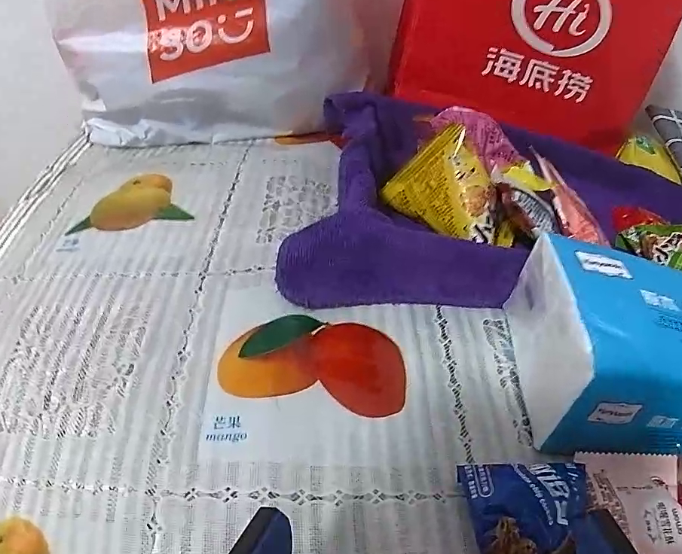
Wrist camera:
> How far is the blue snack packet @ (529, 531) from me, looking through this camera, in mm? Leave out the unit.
130
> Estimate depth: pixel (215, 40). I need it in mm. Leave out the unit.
296
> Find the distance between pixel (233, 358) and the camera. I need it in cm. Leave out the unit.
19.5
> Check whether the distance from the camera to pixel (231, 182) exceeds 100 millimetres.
Yes
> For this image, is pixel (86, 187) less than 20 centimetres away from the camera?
No
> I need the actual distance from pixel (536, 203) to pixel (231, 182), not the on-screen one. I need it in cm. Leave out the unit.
19.6
